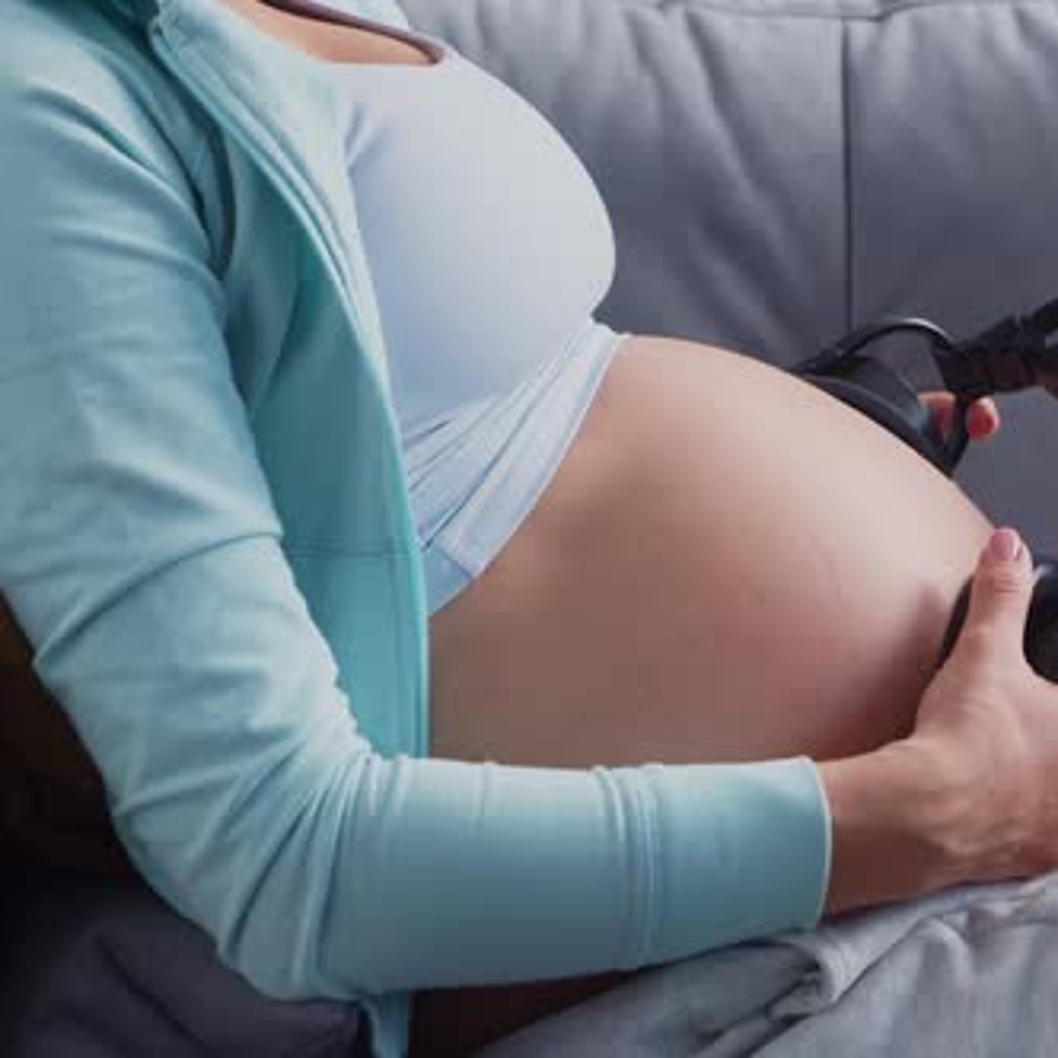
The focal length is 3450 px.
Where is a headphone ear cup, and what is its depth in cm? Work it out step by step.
Position in the image: (887, 406)
Edge pixels: (801, 377), (944, 450)
Span in the image = √((944 - 801)² + (450 - 377)²) = 161 px
True span ≈ 6.7 cm
Depth = focal length · true span / span in the image = 3450 · 6.7 / 161 = 143.6 cm
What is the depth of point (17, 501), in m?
1.107
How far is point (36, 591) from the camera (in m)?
1.110
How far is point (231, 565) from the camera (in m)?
1.114
